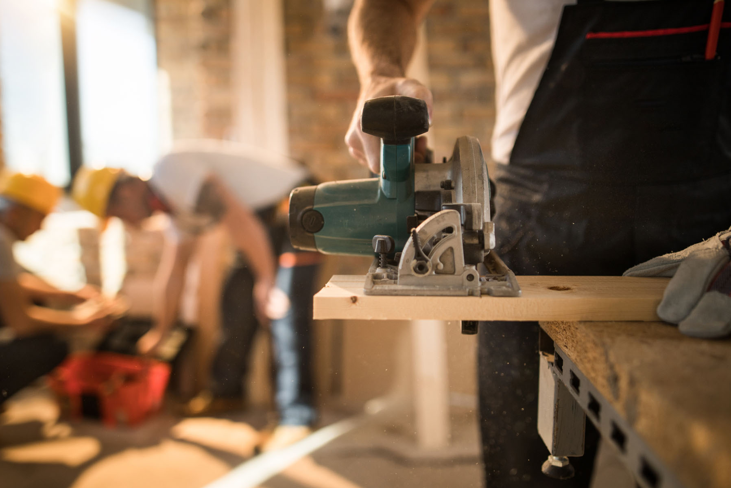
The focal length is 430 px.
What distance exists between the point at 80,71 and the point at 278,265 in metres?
2.36

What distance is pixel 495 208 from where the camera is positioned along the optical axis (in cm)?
85

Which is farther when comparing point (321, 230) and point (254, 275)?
point (254, 275)

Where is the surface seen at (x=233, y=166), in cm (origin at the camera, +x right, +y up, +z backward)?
(-67, 39, -220)

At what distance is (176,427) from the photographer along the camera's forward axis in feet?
7.39

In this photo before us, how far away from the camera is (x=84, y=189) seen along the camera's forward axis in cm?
234

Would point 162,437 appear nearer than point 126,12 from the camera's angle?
Yes

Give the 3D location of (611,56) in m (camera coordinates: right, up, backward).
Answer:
(0.47, 0.35, -0.81)

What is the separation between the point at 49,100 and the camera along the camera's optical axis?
3202 millimetres

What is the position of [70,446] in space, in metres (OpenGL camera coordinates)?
(-1.44, -0.99, -2.11)

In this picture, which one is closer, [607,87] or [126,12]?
[607,87]

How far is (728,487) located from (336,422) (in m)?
2.02

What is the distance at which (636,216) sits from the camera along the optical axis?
2.70ft

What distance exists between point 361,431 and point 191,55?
9.63ft

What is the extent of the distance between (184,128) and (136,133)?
1.14 ft

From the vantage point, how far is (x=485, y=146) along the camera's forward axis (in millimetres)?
1966

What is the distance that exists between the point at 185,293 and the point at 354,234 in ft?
7.45

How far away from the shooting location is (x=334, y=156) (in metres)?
2.30

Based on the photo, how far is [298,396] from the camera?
2213 mm

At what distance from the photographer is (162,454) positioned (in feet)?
6.66

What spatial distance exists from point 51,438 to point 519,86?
8.64 feet

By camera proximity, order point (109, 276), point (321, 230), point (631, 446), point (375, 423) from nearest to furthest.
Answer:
point (631, 446) < point (321, 230) < point (375, 423) < point (109, 276)

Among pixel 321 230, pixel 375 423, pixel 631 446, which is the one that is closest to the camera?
pixel 631 446
